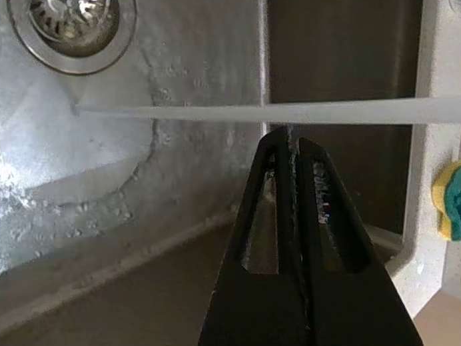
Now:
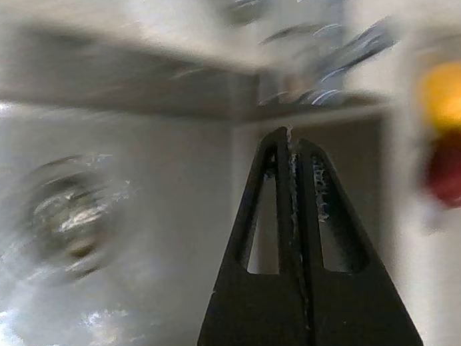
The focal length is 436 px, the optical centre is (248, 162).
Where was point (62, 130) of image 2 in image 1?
out of view
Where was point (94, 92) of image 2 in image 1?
out of view
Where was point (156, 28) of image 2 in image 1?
out of view
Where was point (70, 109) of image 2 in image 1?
out of view
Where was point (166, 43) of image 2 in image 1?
out of view
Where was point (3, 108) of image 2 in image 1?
out of view
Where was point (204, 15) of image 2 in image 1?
out of view
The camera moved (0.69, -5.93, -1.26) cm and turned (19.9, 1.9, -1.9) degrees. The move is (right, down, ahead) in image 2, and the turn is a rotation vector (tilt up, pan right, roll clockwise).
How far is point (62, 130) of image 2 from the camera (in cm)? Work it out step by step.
In image 1: out of view, so can't triangulate
Depth by eye ~ 43.9 cm
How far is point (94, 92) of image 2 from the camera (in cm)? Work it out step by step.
In image 1: out of view, so can't triangulate
Depth by eye ~ 38.1 cm
